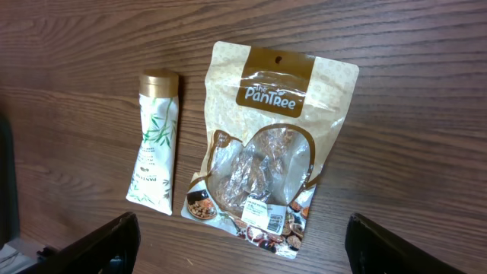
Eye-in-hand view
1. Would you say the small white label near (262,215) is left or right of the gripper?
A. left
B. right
B
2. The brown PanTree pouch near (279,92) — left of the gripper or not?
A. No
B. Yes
A
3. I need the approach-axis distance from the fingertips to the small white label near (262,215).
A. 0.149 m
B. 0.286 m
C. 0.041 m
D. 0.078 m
A
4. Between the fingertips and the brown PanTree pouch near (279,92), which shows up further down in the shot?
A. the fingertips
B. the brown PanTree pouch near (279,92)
A
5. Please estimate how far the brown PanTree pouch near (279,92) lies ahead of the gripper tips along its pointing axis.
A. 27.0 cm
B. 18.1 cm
B
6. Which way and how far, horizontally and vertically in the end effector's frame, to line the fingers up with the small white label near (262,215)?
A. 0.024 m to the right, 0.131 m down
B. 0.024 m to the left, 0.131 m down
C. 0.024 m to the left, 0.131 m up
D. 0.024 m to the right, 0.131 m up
A
